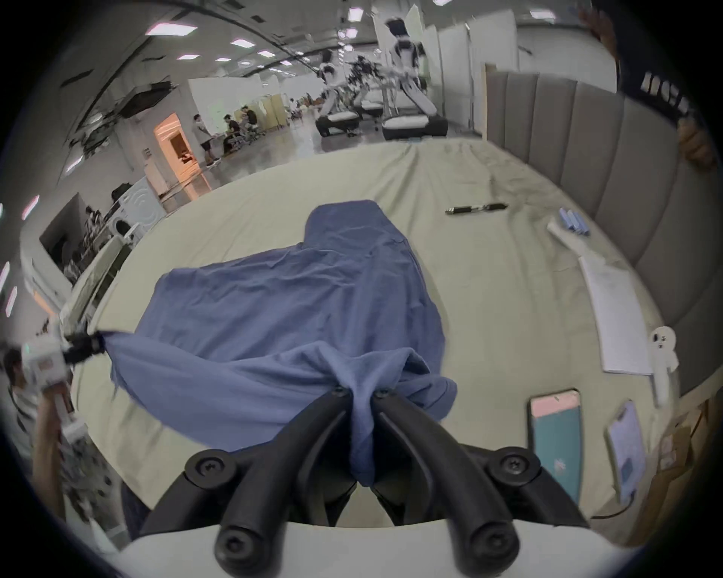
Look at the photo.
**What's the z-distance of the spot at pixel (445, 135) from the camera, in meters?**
~1.798 meters

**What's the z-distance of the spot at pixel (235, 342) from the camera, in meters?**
~0.266 meters

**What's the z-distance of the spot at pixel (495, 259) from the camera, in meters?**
~0.286 meters

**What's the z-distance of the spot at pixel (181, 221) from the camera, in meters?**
~0.699 meters

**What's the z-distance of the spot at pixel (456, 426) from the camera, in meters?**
~0.171 meters

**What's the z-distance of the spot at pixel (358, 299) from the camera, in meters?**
~0.271 meters

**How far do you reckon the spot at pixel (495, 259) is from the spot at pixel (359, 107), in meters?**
~4.800 meters

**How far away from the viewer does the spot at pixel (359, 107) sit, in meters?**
~3.347 meters

